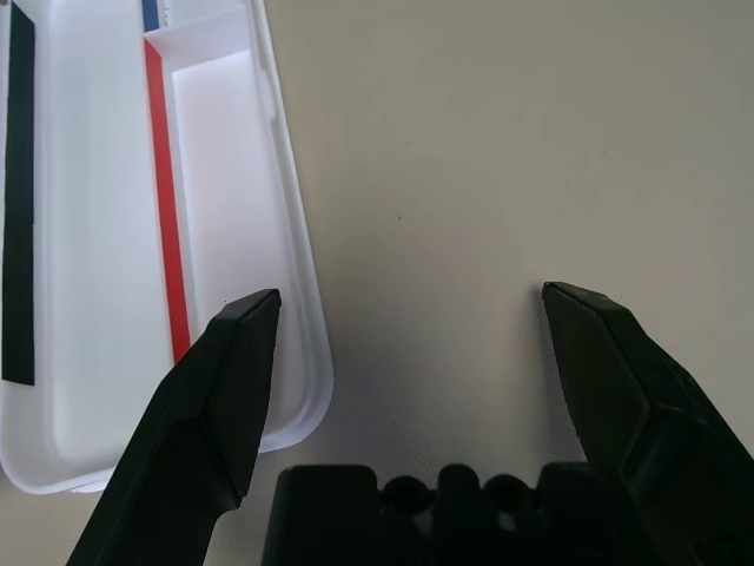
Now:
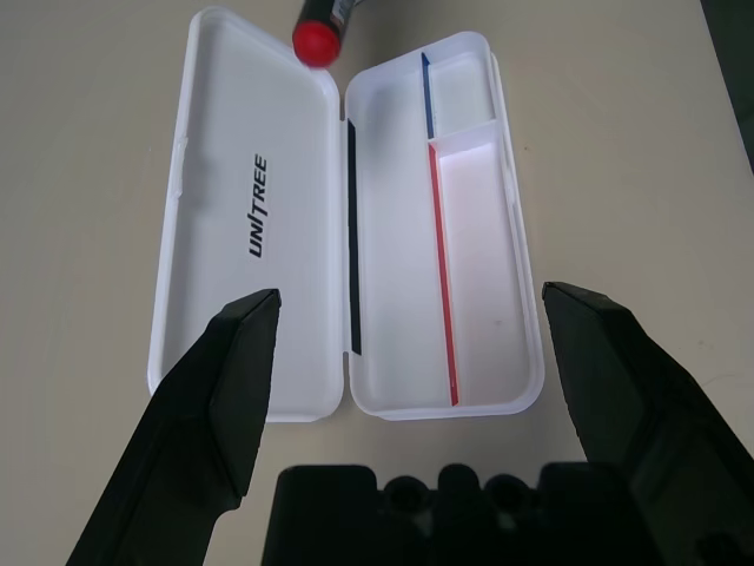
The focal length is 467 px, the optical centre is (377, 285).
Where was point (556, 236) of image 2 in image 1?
[654, 310]
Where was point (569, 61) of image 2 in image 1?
[726, 27]
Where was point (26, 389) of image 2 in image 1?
out of view
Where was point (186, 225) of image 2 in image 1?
out of view
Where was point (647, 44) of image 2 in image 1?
out of view
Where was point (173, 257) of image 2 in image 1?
out of view
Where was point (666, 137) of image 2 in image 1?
out of view
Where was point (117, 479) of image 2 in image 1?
on the gripper
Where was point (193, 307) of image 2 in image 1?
out of view
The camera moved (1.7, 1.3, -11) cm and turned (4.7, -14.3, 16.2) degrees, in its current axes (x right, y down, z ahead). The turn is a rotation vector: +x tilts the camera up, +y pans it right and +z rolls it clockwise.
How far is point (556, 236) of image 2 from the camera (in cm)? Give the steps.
Same point in image 1: (654, 310)
Lens distortion: small
With the camera's turn undone = (654, 310) rotated by (-4.7, 14.3, -16.2) degrees = (843, 243)
Disparity in x = 843 - 556 = 287 px
Pixels from centre = 843 - 377 = 466 px
Depth = (focal length * move right - pixels from centre * move ahead) / disparity = (467 * 1.7 - 466 * (-11)) / 287 = (793.9 - (-5126)) / 287 = 5919.9 / 287 = 20.6 cm
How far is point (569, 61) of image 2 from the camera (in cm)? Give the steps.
Same point in image 1: (726, 27)
Lens distortion: small
With the camera's turn undone = (726, 27) rotated by (-4.7, 14.3, -16.2) degrees = (815, -95)
Disparity in x = 815 - 569 = 246 px
Pixels from centre = 815 - 377 = 438 px
Depth = (focal length * move right - pixels from centre * move ahead) / disparity = (467 * 1.7 - 438 * (-11)) / 246 = (793.9 - (-4818)) / 246 = 5611.9 / 246 = 22.8 cm
